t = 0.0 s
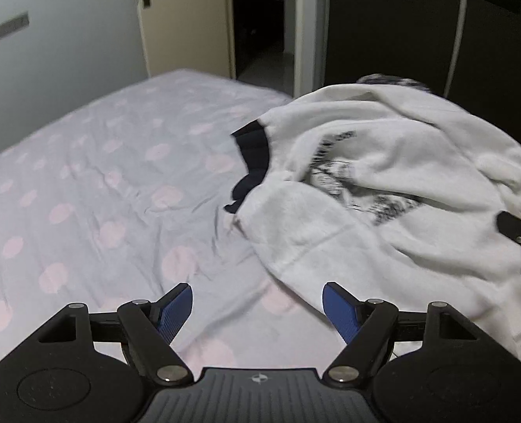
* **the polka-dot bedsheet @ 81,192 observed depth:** 22.5 inches
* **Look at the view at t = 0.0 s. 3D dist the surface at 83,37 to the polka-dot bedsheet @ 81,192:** 57.5 inches
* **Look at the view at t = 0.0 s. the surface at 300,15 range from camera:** 58.3 inches
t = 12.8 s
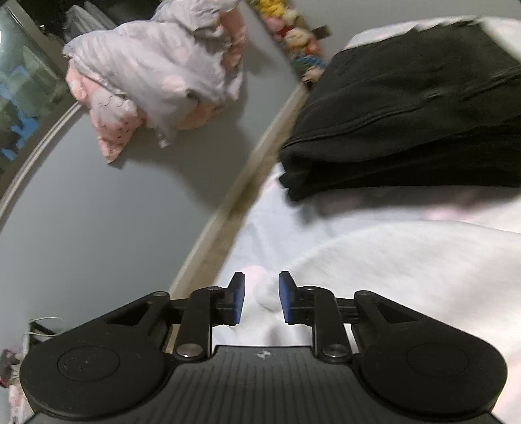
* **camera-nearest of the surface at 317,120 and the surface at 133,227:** the surface at 317,120
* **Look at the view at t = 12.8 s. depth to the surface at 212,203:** 48.6 inches
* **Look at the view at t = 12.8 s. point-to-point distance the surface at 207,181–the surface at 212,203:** 4.6 inches
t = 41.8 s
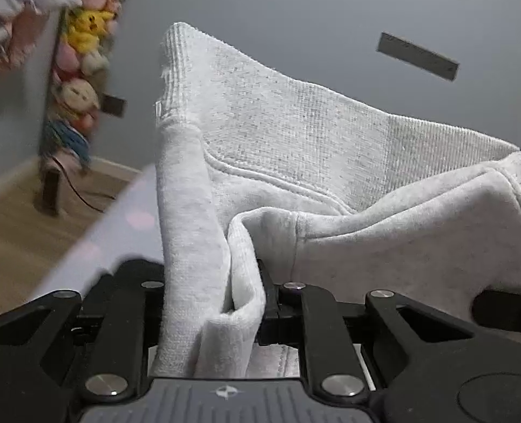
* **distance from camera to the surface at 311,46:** 65.9 inches
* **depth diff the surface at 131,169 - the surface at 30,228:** 21.7 inches
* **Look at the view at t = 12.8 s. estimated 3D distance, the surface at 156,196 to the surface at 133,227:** 6.8 inches
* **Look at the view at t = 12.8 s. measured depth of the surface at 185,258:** 45.8 inches
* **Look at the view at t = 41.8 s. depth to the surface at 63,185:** 58.1 inches
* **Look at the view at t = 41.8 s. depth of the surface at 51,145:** 65.9 inches
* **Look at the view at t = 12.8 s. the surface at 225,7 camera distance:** 35.5 inches
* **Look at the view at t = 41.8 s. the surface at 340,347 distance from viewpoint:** 3.1 inches
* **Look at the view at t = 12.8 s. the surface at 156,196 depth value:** 40.1 inches
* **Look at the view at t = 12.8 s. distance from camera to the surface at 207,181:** 47.3 inches
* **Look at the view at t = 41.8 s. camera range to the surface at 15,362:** 2.5 inches
